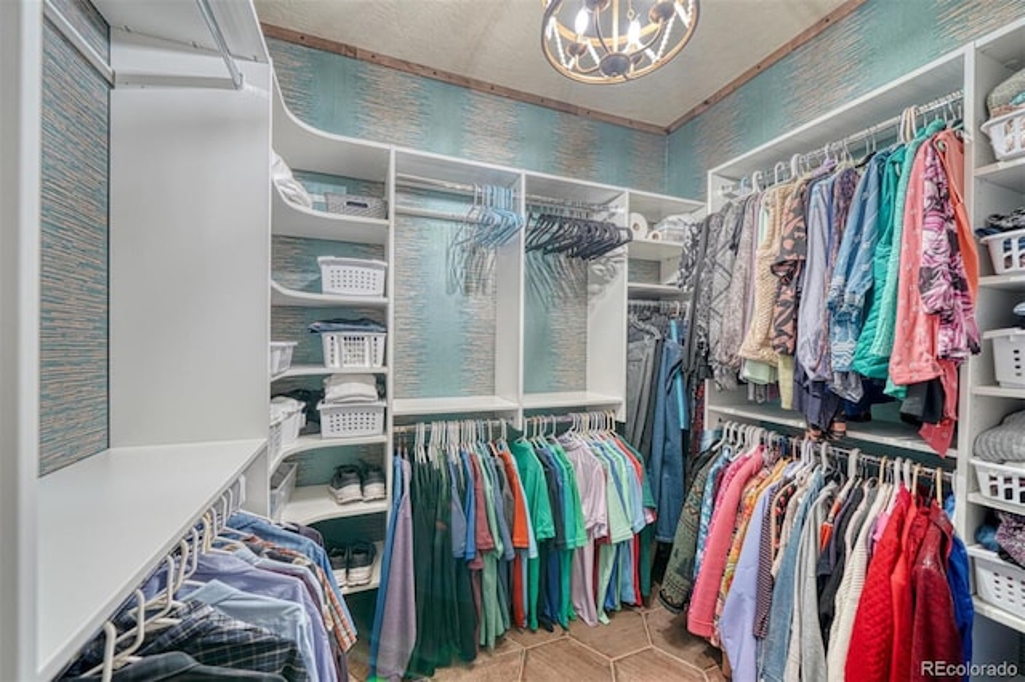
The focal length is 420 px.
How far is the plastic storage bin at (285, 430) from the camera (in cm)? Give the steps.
Opposite edges: (279, 396), (278, 454)
Real size ≈ 20.9 cm
Apparent size = √((279 − 278)² + (454 − 396)²) = 58 px
Depth = focal length × real size / apparent size = 420 × 20.9 / 58 = 151.3 cm
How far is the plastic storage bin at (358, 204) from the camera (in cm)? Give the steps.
Opposite edges: (324, 201), (386, 209)
Real size ≈ 25.6 cm
Apparent size = √((386 − 324)² + (209 − 201)²) = 63 px
Depth = focal length × real size / apparent size = 420 × 25.6 / 63 = 170.7 cm
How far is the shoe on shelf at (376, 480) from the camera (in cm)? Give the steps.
Opposite edges: (374, 464), (374, 501)
Real size ≈ 15.3 cm
Apparent size = 501 − 464 = 37 px
Depth = focal length × real size / apparent size = 420 × 15.3 / 37 = 173.7 cm
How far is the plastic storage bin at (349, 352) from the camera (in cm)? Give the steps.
Opposite edges: (322, 350), (385, 349)
Real size ≈ 25.1 cm
Apparent size = √((385 − 322)² + (350 − 349)²) = 63 px
Depth = focal length × real size / apparent size = 420 × 25.1 / 63 = 167.3 cm
